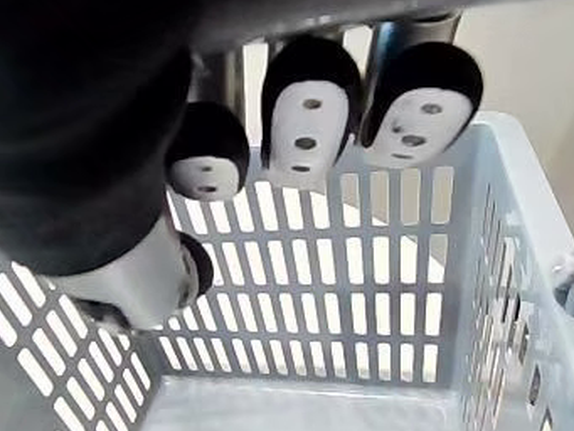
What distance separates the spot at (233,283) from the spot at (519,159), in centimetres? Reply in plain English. Straight-line distance, the spot at (233,283) to the spot at (519,159): 19.1 centimetres.
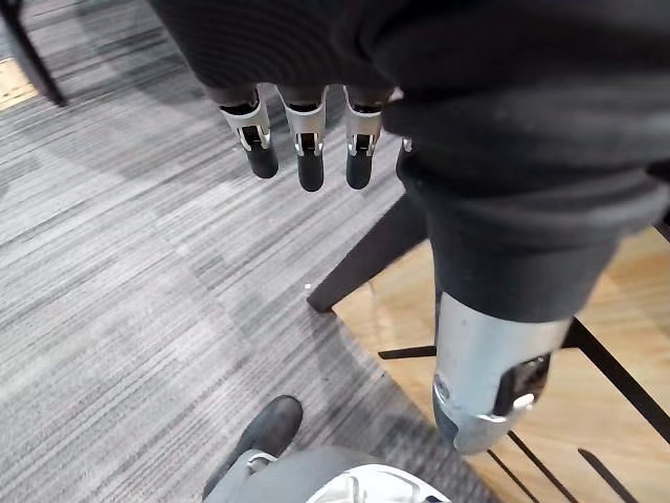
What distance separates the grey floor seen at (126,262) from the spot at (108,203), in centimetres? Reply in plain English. Straight-line distance, the grey floor seen at (126,262) to the spot at (108,203): 12.5 centimetres.
